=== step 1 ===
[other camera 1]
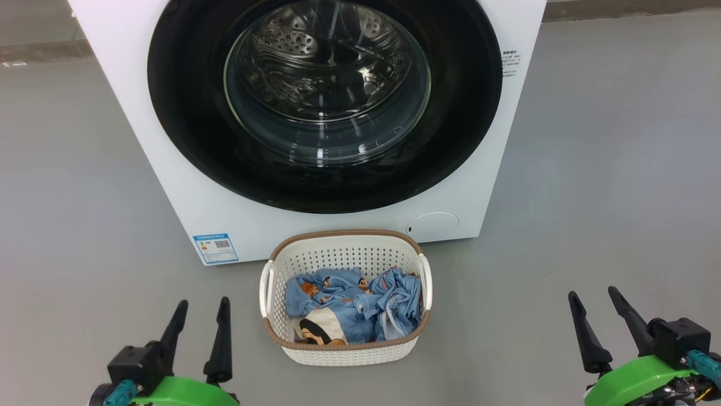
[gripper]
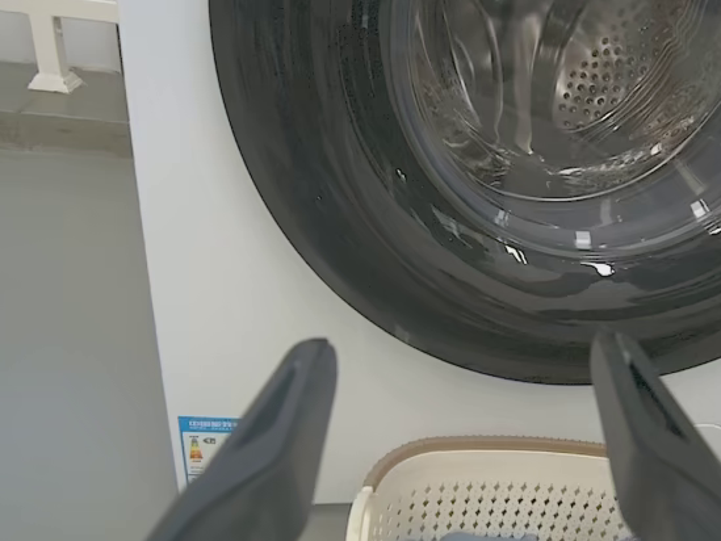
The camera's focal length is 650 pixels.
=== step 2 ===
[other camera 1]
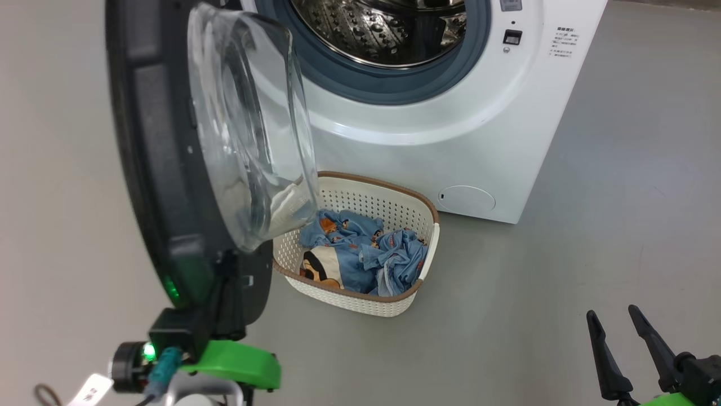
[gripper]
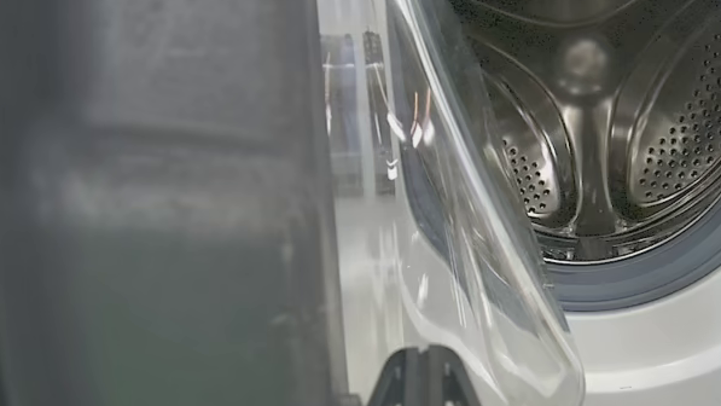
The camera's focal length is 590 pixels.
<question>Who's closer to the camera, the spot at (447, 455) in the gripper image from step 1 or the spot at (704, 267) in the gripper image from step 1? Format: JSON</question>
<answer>{"result": "spot at (704, 267) in the gripper image from step 1"}</answer>
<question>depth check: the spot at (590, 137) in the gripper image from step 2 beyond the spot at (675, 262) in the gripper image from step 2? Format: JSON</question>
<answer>{"result": true}</answer>
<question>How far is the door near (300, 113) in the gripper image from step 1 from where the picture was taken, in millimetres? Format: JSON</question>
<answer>{"result_mm": 377}</answer>
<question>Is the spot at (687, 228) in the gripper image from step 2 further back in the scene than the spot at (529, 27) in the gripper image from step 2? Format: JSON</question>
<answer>{"result": false}</answer>
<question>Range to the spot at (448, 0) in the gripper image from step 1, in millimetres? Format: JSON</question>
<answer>{"result_mm": 396}</answer>
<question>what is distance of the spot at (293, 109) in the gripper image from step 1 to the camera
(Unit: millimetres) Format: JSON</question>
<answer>{"result_mm": 375}</answer>
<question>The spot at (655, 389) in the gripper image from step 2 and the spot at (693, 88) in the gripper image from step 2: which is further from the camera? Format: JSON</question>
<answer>{"result": "spot at (693, 88) in the gripper image from step 2"}</answer>
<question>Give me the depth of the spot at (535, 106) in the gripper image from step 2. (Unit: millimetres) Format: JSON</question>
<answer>{"result_mm": 783}</answer>
